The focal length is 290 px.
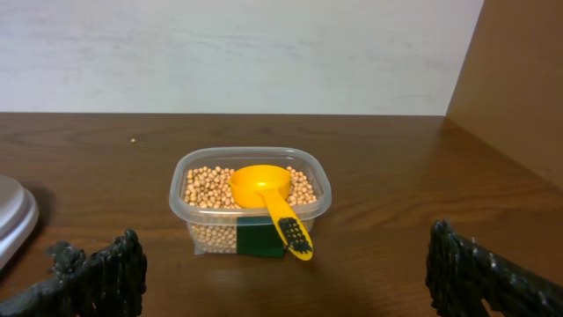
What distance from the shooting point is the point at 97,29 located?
498mm

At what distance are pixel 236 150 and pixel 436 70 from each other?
547 mm

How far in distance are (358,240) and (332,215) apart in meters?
0.05

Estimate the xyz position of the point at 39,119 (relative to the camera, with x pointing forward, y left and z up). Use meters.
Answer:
(0.532, 0.451, 0.071)

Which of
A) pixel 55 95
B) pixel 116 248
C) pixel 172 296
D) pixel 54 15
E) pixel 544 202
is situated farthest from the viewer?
pixel 55 95

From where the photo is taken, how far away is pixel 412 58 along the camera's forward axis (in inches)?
24.62

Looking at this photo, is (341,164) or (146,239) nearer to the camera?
(146,239)

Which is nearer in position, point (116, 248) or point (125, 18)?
point (116, 248)

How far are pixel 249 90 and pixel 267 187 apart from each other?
1.149 ft

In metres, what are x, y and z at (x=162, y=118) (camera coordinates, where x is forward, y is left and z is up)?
(0.573, 0.234, 0.077)

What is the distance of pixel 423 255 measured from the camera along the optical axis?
0.32 metres

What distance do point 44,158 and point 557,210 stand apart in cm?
76.2

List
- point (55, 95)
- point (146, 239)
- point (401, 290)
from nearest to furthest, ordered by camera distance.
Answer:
1. point (401, 290)
2. point (146, 239)
3. point (55, 95)

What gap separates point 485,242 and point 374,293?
177 millimetres

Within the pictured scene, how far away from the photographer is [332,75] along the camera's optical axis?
61.6 cm

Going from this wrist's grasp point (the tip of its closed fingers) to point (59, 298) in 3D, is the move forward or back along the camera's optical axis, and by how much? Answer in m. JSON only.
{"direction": "back", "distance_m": 0.031}

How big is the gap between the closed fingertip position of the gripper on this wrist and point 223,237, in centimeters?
19.3

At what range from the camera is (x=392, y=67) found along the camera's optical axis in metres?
0.63

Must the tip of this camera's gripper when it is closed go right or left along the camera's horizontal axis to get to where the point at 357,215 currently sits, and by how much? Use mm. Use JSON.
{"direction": "right", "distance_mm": 103}

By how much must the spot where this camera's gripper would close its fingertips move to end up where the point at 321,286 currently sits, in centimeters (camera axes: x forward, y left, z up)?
(18.4, -4.2, -9.2)

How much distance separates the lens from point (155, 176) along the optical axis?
0.41 metres

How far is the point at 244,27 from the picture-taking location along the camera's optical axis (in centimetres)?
54.1

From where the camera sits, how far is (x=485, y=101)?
0.60 meters

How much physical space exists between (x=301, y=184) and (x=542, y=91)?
47.9cm

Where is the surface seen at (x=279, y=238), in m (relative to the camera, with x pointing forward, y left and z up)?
(0.277, -0.001, -0.079)

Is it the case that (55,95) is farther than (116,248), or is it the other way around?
(55,95)

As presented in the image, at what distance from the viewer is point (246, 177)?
12.49 inches
